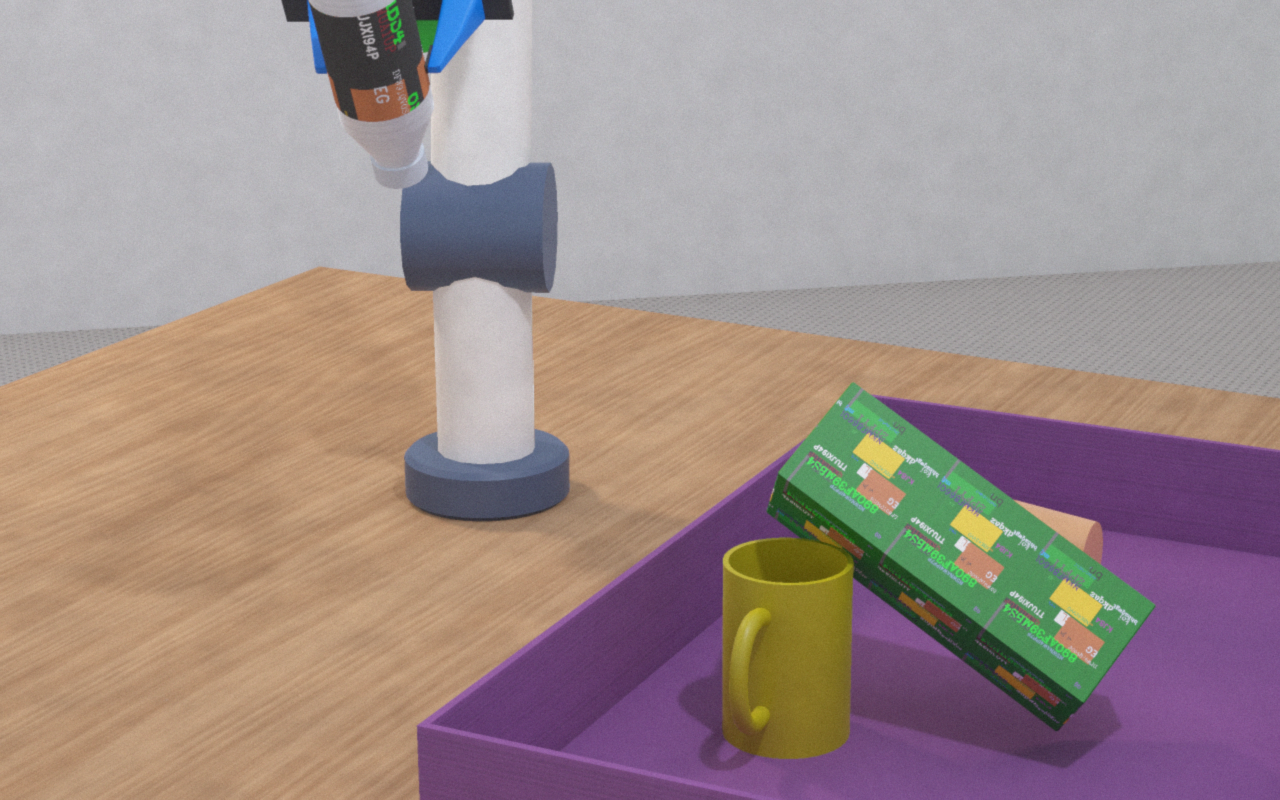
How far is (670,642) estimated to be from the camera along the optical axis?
1.431 metres

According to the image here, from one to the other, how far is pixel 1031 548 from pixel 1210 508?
350 mm

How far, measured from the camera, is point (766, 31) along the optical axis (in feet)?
15.790

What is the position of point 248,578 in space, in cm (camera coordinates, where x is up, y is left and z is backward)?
(-11.6, 25.4, -156.9)

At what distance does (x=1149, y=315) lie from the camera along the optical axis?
4.774 meters

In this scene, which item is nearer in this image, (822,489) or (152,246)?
(822,489)

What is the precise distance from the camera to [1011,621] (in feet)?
4.184

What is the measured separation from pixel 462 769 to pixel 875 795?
0.750ft

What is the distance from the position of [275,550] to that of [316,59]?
0.438 metres

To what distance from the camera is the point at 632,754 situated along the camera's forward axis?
1311 millimetres

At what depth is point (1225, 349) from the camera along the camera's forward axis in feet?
14.910

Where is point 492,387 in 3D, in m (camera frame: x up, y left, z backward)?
(0.009, 0.101, -1.661)

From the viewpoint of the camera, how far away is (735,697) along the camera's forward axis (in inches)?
49.67

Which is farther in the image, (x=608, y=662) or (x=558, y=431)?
(x=558, y=431)

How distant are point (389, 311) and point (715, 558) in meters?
0.784

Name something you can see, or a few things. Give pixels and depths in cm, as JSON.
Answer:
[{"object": "bottle", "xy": [378, 82], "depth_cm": 125.7}, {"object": "mug", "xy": [787, 647], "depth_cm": 128.5}]

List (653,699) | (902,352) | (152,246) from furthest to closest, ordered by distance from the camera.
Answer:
(152,246) → (902,352) → (653,699)

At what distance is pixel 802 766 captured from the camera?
1296 mm
